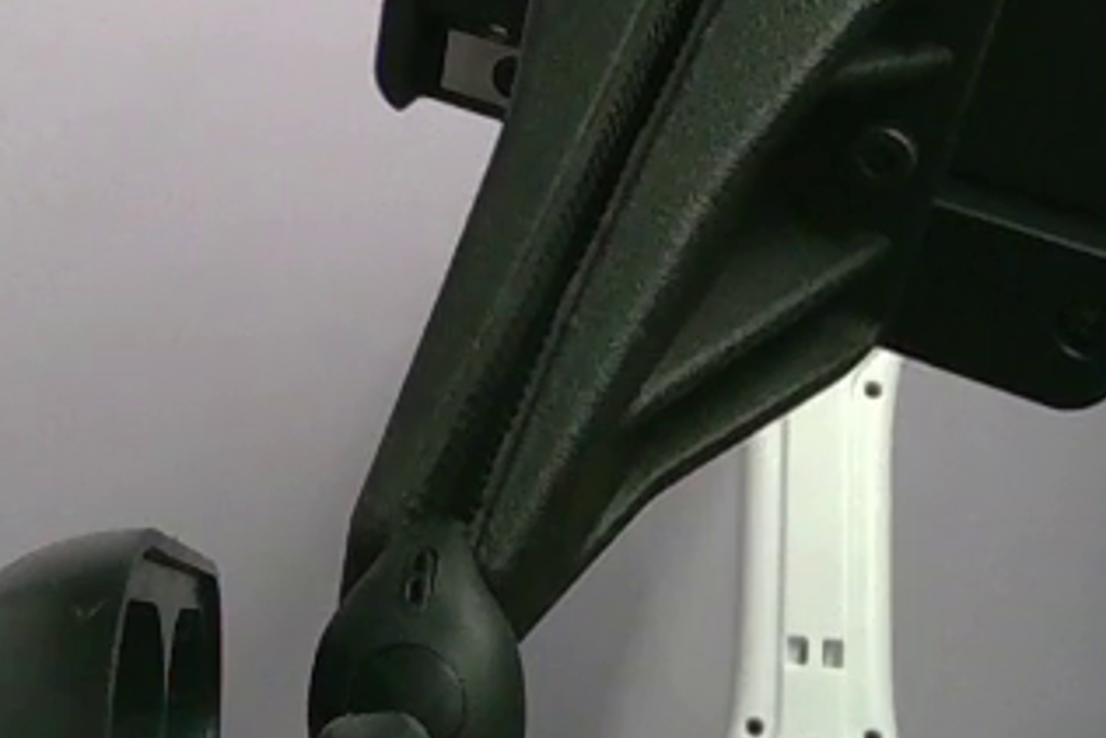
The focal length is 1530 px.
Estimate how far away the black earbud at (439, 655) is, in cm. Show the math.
Physical size ≈ 1.6 cm
Edge pixels: (339, 602), (528, 703)
Apparent size = √((528 - 339)² + (703 - 602)²) = 214 px
Depth = focal length × physical size / apparent size = 1530 × 1.6 / 214 = 11.4 cm
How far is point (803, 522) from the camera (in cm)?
48.5
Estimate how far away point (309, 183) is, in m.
0.74
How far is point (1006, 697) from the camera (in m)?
0.76
